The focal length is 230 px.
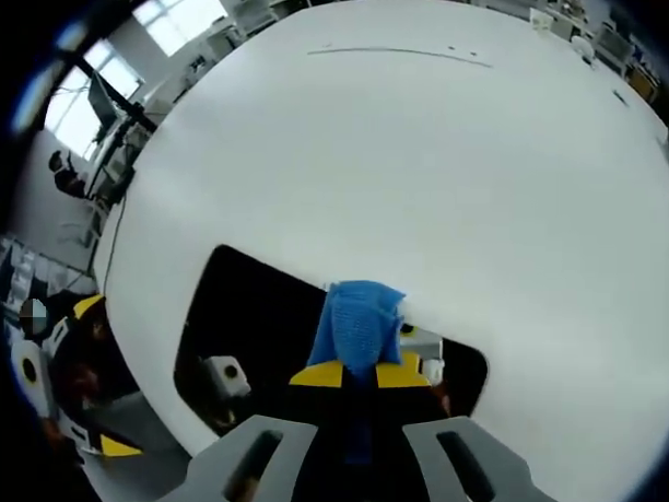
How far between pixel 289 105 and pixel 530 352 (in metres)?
0.334

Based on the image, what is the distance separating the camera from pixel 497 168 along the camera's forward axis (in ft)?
0.462

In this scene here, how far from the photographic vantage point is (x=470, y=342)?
113 millimetres

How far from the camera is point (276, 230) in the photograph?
179 millimetres

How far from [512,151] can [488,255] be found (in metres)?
0.105

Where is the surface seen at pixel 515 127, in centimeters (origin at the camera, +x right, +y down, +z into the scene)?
(17.0, -12.2, 14.6)

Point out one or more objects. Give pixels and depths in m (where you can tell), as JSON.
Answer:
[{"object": "mirror", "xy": [258, 319]}, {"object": "cloth", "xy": [355, 325], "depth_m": 0.102}]

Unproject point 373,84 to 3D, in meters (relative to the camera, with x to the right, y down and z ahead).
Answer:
(0.040, -0.190, 0.210)

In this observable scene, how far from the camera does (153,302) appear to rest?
0.209 m

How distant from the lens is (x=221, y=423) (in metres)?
0.136

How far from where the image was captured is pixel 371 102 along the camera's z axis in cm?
20.0

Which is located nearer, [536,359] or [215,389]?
[536,359]

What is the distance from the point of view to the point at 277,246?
174mm

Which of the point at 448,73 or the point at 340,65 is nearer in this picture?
the point at 448,73

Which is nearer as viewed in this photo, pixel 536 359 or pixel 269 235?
pixel 536 359

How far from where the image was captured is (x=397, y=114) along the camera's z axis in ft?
0.606

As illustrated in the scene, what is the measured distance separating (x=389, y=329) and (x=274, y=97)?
0.310 metres

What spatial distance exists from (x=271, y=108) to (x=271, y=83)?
86 mm
